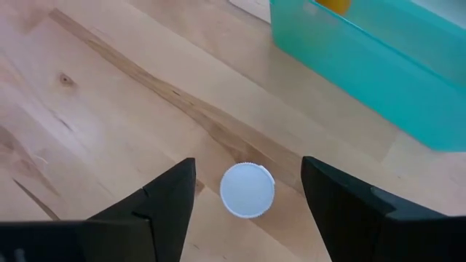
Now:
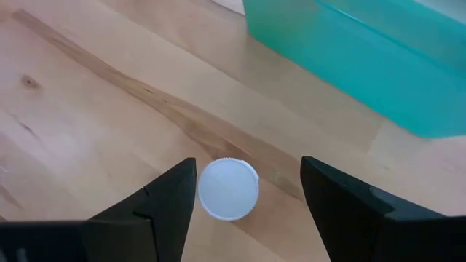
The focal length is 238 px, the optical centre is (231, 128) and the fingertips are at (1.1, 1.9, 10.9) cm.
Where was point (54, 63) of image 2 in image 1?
[89, 63]
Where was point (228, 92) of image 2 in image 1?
[252, 98]
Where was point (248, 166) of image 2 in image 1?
[266, 171]
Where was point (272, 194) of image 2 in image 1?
[290, 196]
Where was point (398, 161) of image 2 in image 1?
[411, 172]
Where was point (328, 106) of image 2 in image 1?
[345, 116]
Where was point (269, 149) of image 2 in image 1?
[288, 154]
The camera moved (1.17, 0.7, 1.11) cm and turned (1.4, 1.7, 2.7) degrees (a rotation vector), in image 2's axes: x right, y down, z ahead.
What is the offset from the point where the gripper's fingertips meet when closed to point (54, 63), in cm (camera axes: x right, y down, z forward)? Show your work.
Same point in image 1: (89, 63)
Lens distortion: small
Corrected for the turn = (89, 63) rotated by (-1.4, -1.7, -2.7) degrees = (77, 75)
Parallax in x = 77 - 54 = 23 px
Pixels from centre = 77 - 231 = -154 px
Depth = (focal length × move right - pixels from centre × move ahead) / parallax = (238 × 1.17 - (-154) × 1.11) / 23 = (278.46 - (-170.94)) / 23 = 449.4 / 23 = 19.5 cm
Right of the camera ≈ -14.7 cm
Down from the camera ≈ -5.4 cm
Offset = (right, down, depth) - fingertips = (-14.7, -5.4, 19.5) - (1.1, 1.9, 10.9) = (-15.8, -7.3, 8.6) cm
Between the fingers? no
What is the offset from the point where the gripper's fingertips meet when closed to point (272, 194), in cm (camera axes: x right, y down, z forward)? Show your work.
Same point in image 1: (290, 196)
Lens distortion: small
Corrected for the turn = (290, 196) rotated by (-1.4, -1.7, -2.7) degrees = (286, 199)
Parallax in x = 286 - 272 = 14 px
Pixels from centre = 286 - 231 = 55 px
Depth = (focal length × move right - pixels from centre × move ahead) / parallax = (238 × 1.17 - 55 × 1.11) / 14 = (278.46 - 61.05) / 14 = 217.41 / 14 = 15.5 cm
Right of the camera = (x - centre x) × depth / focal length = (272 - 231) × 15.5 / 238 = 2.7 cm
Down from the camera = (y - centre y) × depth / focal length = (194 - 128) × 15.5 / 238 = 4.3 cm
Offset = (right, down, depth) - fingertips = (2.7, 4.3, 15.5) - (1.1, 1.9, 10.9) = (1.6, 2.4, 4.6) cm
Between the fingers? no
